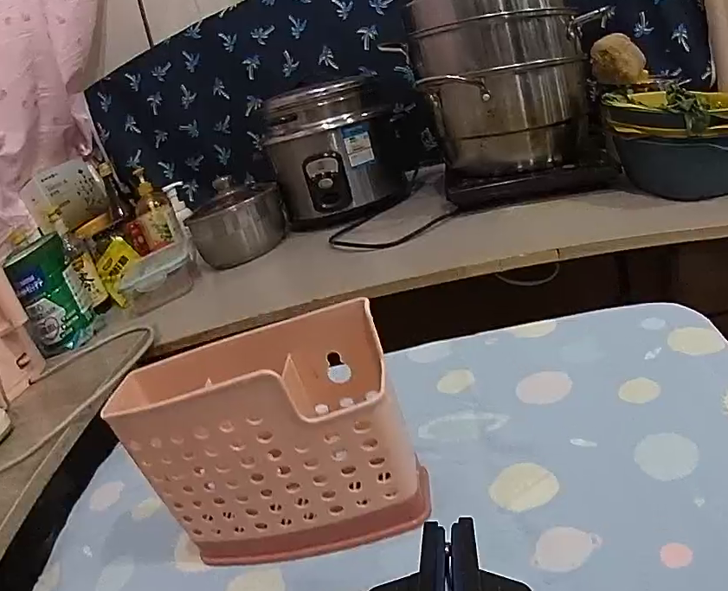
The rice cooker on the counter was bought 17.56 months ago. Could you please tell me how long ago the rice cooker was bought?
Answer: The rice cooker was bought 17.56 months ago.
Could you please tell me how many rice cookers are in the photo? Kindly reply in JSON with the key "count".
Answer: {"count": 1}
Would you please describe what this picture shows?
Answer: A pink perforated plastic holder stands on a light blue patterned tablecloth in front of a kitchen counter with pots, cooking appliances, bottles and bowls, with dark gripper fingers at the bottom edge.
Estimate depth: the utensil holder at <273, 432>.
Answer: approx. 30.4 cm
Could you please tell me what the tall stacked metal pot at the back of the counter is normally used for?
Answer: It is normally used for steaming food.
